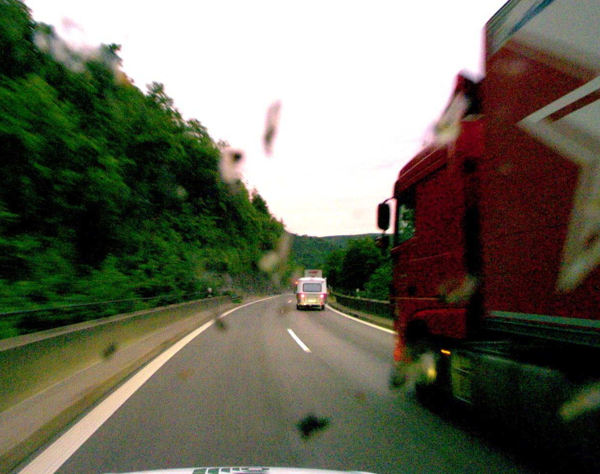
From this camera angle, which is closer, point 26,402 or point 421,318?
point 26,402

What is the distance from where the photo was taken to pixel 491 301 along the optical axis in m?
5.40

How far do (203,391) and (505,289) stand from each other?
4.23 meters

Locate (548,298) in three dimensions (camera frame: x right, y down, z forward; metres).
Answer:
(1.82, 0.48, 3.89)

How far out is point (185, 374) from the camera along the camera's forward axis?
805 cm

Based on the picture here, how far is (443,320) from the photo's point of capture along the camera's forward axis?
18.4 ft

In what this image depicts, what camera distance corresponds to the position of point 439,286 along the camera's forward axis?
5.86 m

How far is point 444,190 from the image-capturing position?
5820mm

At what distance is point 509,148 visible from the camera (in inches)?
181

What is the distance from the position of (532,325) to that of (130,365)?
669cm

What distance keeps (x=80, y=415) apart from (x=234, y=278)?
43.1 m

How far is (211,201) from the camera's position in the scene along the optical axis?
2154 inches

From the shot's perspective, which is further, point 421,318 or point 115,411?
point 421,318

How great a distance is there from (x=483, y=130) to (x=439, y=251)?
1.42 meters

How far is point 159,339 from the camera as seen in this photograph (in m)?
12.3

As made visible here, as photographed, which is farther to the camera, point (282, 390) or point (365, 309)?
point (365, 309)

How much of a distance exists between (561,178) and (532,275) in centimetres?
75

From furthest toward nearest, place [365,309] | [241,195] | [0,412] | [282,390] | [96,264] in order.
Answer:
[241,195] → [96,264] → [365,309] → [282,390] → [0,412]

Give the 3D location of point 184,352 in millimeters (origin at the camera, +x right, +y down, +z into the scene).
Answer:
(-2778, 2705, 10801)

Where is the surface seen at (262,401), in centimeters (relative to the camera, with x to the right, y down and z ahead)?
(-54, 220, 627)

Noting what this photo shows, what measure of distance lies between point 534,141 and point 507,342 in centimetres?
181

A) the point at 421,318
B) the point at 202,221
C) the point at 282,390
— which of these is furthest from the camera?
the point at 202,221

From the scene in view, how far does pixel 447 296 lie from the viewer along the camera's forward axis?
5615 millimetres
